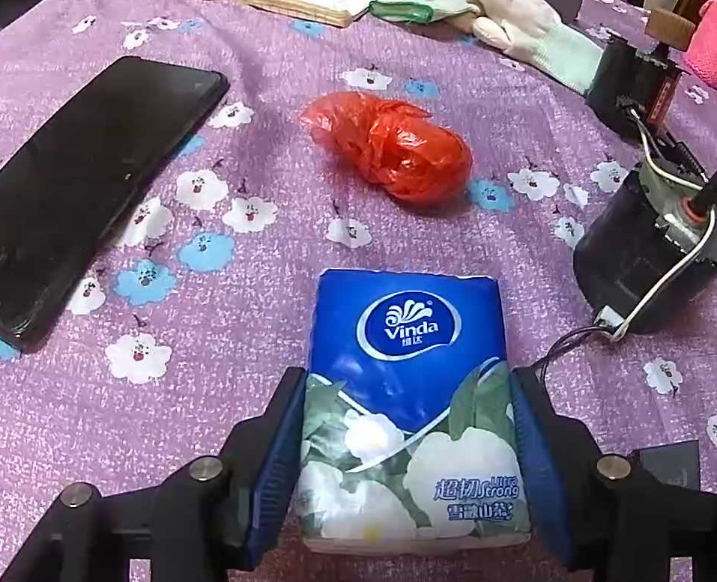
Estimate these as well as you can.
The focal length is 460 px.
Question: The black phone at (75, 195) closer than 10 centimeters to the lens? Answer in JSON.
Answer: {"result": false}

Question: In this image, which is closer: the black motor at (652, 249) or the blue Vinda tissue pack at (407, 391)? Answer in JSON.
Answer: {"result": "blue Vinda tissue pack"}

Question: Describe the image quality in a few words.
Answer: Slightly grainy, but mostly clear

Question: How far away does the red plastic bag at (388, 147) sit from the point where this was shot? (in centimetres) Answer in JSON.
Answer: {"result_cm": 17.2}

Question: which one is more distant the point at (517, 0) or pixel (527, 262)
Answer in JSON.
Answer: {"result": "point at (517, 0)"}

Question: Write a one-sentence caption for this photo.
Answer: A blue Vinda tissue pack sits between two gripper fingers above a purple floral cloth with other items scattered around.

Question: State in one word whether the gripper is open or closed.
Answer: Open

